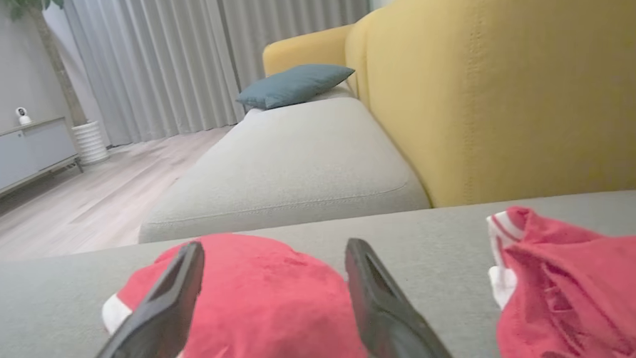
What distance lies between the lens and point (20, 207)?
7.001ft

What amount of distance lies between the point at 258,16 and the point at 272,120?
264.7 centimetres

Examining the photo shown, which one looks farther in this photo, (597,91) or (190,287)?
(597,91)

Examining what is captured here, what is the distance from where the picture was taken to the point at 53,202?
2.095m

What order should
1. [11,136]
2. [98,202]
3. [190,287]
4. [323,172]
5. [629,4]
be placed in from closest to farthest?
1. [190,287]
2. [629,4]
3. [323,172]
4. [98,202]
5. [11,136]

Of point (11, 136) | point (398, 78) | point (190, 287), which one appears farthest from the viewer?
point (11, 136)

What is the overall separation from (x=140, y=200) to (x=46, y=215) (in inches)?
24.40

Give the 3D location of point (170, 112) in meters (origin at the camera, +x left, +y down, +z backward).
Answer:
(1.605, -0.730, -3.759)

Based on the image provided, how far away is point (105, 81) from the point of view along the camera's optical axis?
3.642m

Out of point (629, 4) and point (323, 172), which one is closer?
point (629, 4)

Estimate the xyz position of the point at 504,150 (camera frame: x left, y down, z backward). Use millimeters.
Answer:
(-250, -36, -519)

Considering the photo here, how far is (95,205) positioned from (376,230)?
202.6 cm

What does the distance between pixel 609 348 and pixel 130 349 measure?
0.689 feet

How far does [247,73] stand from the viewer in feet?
12.002

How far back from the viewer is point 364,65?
1.613 metres

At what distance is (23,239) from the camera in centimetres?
156.1

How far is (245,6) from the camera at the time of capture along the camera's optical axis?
11.396ft

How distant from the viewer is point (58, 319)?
29.8 centimetres

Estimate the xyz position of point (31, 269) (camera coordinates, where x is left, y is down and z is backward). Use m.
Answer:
(0.406, 0.125, -0.436)

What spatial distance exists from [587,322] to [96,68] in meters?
4.405

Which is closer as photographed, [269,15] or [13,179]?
[13,179]

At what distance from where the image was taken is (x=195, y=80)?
3.656 meters

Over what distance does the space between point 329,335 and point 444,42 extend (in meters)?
0.476
